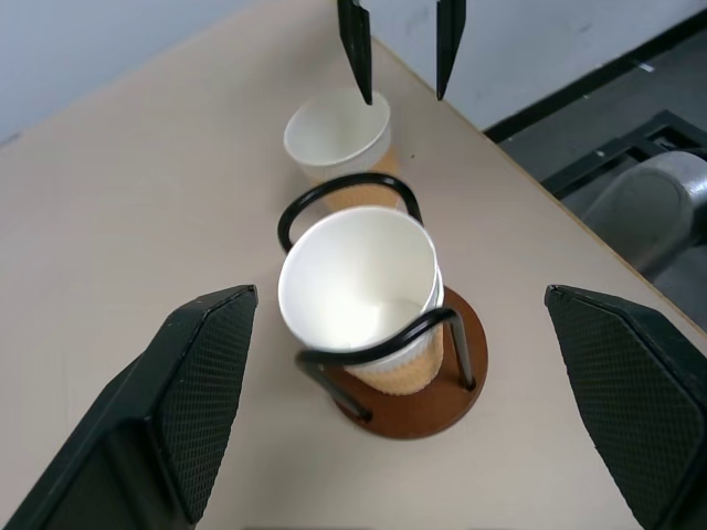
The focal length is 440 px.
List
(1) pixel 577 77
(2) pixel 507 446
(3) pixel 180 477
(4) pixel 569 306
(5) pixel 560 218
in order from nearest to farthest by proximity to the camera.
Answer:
(3) pixel 180 477
(4) pixel 569 306
(2) pixel 507 446
(5) pixel 560 218
(1) pixel 577 77

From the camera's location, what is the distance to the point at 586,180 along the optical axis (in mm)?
1028

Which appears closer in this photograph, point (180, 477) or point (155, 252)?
point (180, 477)

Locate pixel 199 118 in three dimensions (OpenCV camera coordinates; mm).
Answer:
(-170, -163, 477)

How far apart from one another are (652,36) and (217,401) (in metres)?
1.502

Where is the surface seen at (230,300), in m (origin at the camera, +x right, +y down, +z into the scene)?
(-0.025, 0.007, 0.088)

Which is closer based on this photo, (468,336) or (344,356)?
(344,356)

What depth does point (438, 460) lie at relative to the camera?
0.244m

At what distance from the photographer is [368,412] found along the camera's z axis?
25.5cm

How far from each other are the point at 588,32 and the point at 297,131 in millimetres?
1105

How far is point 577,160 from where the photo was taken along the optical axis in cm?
103.8

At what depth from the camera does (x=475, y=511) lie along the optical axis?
22.8cm

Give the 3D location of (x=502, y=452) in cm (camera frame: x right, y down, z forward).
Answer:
(8.2, 10.3, 23.9)

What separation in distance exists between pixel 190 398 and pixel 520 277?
0.850 ft

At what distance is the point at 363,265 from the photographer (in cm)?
24.0

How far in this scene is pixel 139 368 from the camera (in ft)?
0.215

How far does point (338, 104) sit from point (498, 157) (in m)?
0.134

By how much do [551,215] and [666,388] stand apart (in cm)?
26.3

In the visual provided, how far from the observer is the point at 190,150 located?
453mm

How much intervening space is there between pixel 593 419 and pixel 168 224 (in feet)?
1.297

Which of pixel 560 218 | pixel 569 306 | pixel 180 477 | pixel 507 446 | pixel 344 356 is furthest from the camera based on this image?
pixel 560 218

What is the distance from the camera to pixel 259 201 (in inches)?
15.12
